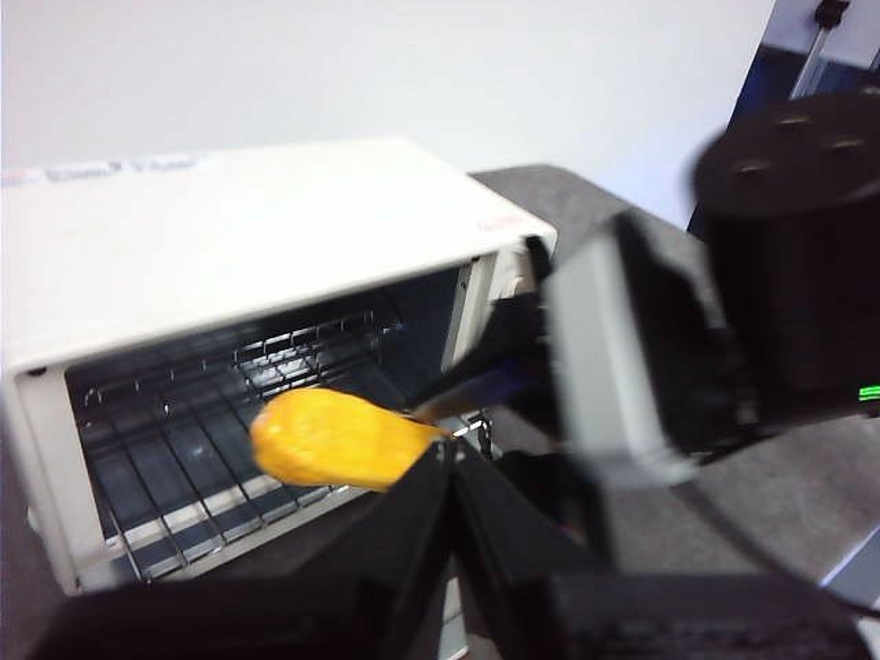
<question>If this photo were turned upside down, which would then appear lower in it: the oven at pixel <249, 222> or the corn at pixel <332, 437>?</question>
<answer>the oven</answer>
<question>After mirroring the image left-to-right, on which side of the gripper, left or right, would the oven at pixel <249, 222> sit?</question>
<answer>right</answer>
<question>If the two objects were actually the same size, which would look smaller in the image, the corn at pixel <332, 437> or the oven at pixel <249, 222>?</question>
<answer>the oven</answer>
